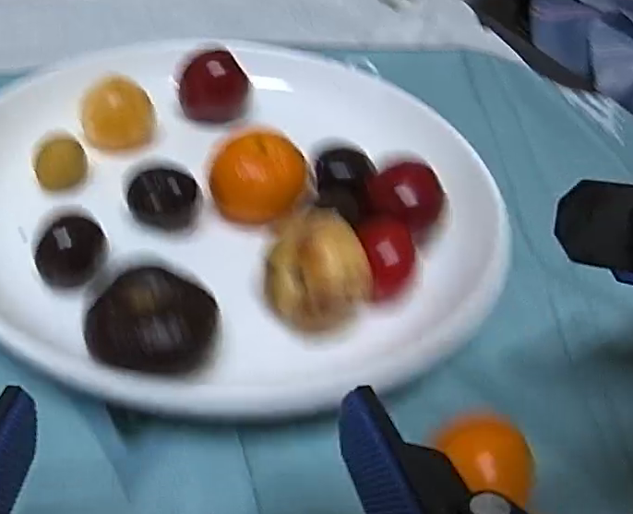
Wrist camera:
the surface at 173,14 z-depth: 45.5 centimetres.
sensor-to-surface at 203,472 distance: 16.8 centimetres.
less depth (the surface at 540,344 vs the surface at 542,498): The surface at 542,498.
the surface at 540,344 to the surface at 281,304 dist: 11.7 centimetres.
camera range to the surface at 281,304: 20.3 centimetres.
